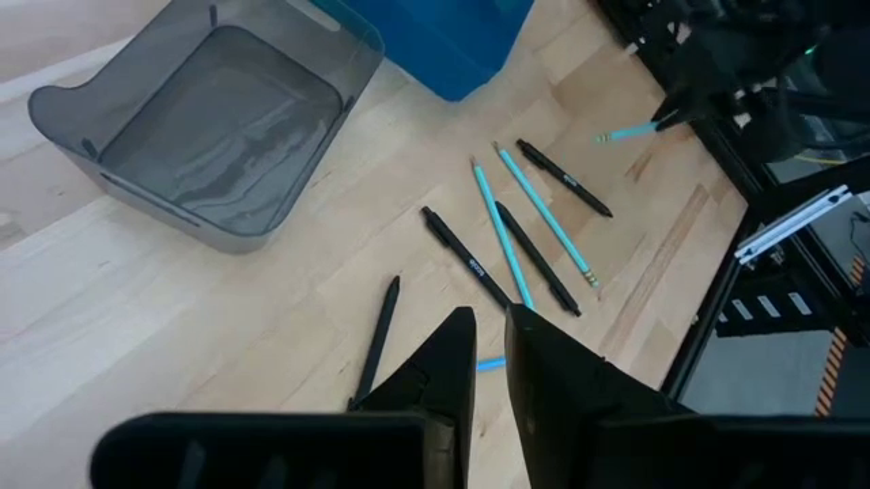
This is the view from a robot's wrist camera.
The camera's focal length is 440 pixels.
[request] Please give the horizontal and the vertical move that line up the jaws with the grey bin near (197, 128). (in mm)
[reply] Left by 197 mm, then up by 28 mm.
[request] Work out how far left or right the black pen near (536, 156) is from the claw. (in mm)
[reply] Right by 94 mm.
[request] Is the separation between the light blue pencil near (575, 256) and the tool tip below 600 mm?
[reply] Yes.
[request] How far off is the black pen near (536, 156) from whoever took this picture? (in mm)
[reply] 478 mm.
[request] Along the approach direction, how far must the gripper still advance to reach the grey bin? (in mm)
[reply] 251 mm.
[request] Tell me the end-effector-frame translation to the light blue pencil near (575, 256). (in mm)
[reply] Right by 135 mm, then down by 113 mm, then forward by 345 mm.
